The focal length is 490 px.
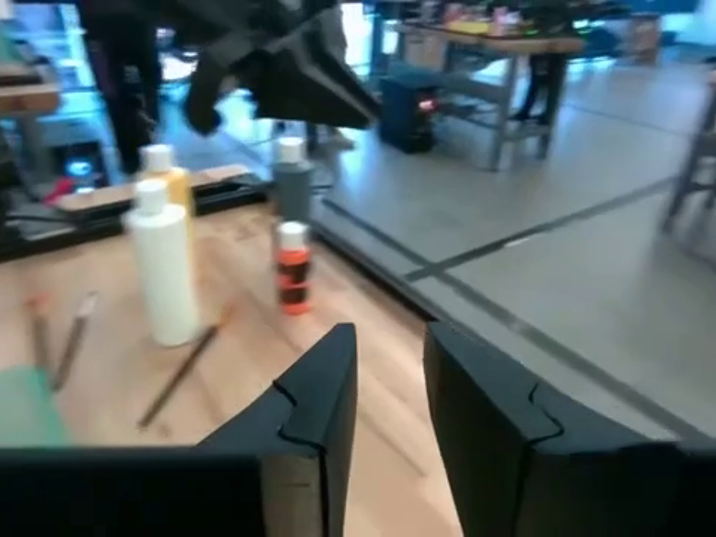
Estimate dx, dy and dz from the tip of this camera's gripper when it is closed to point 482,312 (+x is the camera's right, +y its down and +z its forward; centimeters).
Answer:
(49.8, 16.0, 187.5)

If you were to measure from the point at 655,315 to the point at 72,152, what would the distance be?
2492 mm

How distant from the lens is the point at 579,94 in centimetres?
475.2

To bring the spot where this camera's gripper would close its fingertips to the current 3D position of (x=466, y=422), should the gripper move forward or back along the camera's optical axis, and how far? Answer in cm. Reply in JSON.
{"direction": "back", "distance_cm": 2.8}

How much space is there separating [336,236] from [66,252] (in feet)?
1.161

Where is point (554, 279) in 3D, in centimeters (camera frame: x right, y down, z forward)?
(89.6, 5.0, 222.0)

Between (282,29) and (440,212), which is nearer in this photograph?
(282,29)

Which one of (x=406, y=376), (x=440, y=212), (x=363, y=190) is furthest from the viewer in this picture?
(x=363, y=190)

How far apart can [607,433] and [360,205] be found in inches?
111.09

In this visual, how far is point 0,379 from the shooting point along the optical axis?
0.348 meters

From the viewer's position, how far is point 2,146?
0.557 metres

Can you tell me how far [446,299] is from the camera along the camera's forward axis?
205.9cm

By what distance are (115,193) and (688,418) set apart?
1736 millimetres

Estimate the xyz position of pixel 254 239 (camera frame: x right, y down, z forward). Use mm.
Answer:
(-145, -41, 680)

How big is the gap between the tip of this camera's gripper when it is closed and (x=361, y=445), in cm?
30.7

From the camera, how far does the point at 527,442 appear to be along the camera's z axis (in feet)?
0.200

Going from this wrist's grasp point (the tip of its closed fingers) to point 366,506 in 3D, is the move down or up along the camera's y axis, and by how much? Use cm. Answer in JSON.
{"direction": "down", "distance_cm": 15.1}

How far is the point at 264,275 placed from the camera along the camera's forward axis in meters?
0.601

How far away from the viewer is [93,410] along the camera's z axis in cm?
40.8

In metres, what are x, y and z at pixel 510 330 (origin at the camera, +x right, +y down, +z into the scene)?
(0.595, 0.240, 1.895)

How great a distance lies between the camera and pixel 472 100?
3716 mm

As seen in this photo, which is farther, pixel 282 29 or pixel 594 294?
pixel 594 294

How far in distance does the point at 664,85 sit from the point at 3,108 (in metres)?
5.743

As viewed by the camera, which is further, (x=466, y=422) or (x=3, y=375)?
(x=3, y=375)

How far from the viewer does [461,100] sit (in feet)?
12.538

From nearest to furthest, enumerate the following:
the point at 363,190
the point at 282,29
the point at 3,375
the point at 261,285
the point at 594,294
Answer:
the point at 282,29 < the point at 3,375 < the point at 261,285 < the point at 594,294 < the point at 363,190

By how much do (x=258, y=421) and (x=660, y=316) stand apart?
231.6cm
